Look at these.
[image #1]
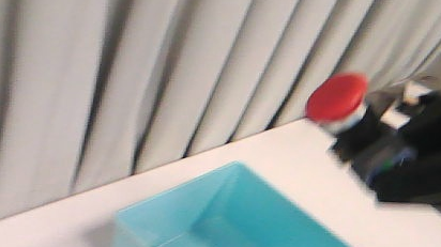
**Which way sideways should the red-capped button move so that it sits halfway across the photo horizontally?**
left

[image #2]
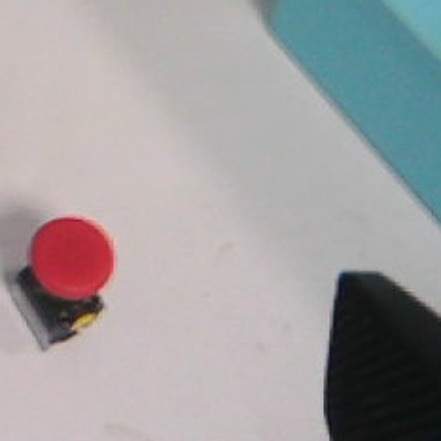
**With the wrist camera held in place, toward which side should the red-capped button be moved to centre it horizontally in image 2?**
right

